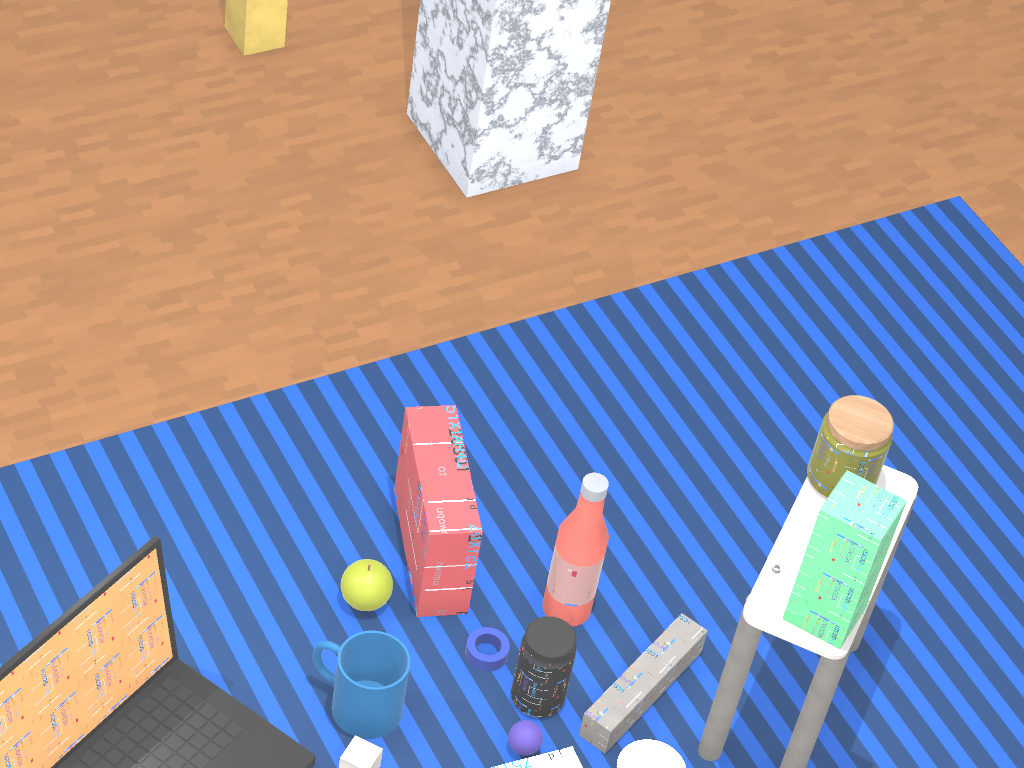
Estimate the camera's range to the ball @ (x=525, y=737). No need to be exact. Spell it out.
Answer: Nine feet.
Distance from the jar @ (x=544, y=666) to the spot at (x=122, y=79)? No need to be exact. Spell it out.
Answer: Seven feet.
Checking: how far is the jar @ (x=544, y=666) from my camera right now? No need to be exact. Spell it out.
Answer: Nine feet.
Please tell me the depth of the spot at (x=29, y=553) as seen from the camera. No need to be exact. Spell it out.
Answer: Nine feet.
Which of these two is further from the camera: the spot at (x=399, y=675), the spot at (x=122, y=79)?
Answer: The spot at (x=122, y=79).
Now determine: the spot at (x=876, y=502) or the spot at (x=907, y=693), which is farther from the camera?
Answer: The spot at (x=907, y=693).
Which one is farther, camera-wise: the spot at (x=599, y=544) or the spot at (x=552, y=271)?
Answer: The spot at (x=552, y=271).
